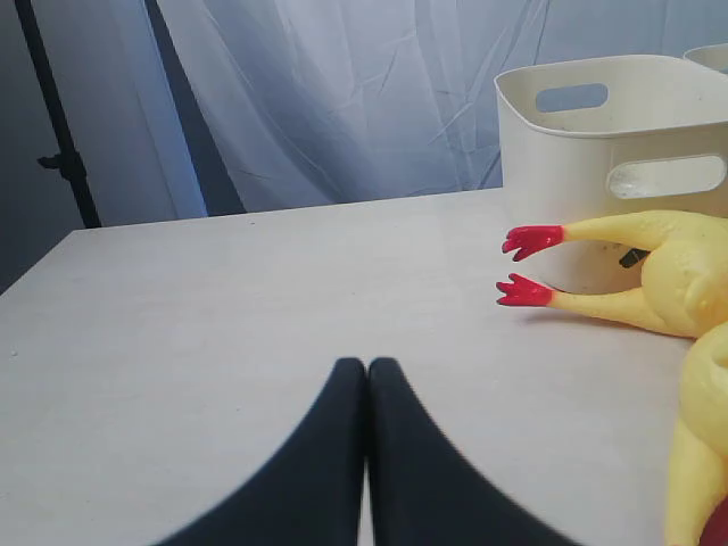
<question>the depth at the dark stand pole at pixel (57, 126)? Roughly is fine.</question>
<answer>767 millimetres</answer>
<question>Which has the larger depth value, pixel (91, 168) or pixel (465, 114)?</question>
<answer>Pixel (91, 168)</answer>
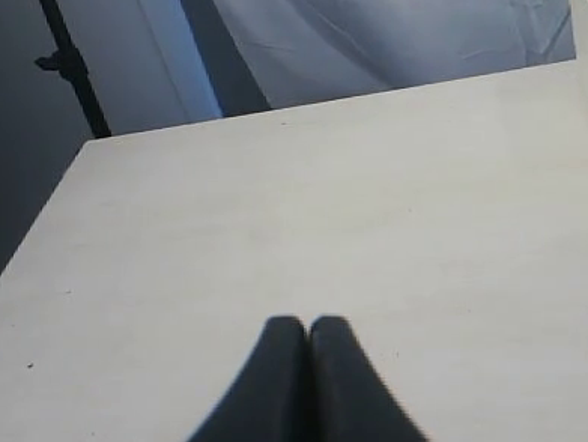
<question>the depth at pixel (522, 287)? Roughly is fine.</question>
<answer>520 millimetres</answer>
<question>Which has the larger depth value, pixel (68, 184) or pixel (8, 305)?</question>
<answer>Pixel (68, 184)</answer>
